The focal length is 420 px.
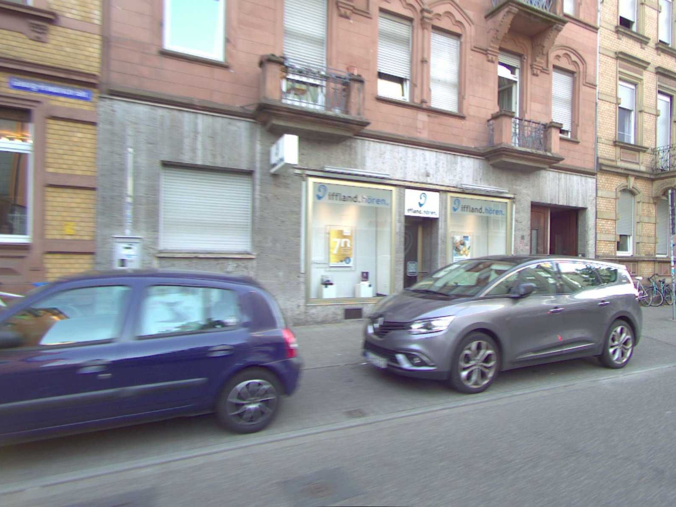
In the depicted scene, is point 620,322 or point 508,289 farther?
point 620,322

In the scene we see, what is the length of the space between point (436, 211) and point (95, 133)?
23.9 feet

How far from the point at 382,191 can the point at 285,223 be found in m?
2.72

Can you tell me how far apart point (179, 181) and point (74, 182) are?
166cm

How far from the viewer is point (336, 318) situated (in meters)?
9.21

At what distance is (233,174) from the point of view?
8.62m

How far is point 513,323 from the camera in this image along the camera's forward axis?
16.7 feet

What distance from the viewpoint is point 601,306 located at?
19.4ft

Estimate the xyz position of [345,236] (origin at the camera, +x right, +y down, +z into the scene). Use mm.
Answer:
(191, -384, 10044)

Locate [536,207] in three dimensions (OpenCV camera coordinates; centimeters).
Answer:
(599, -134, 1220)

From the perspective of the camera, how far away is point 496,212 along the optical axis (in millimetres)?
11171

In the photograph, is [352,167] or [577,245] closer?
[352,167]

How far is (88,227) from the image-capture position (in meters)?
7.44

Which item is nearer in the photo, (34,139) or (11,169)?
(34,139)

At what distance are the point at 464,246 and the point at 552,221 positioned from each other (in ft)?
14.1

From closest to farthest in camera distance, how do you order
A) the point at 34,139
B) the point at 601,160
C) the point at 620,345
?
the point at 620,345 → the point at 34,139 → the point at 601,160

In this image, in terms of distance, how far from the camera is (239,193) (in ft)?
28.3

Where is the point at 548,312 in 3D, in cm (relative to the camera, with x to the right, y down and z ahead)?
(279, 76, 535)

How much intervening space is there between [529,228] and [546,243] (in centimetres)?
221

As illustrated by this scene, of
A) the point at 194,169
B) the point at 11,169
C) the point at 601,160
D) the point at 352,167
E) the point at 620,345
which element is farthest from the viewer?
the point at 601,160

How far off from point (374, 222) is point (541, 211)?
5.67 metres

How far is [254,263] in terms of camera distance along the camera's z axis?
27.9ft

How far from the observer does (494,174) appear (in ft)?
36.2
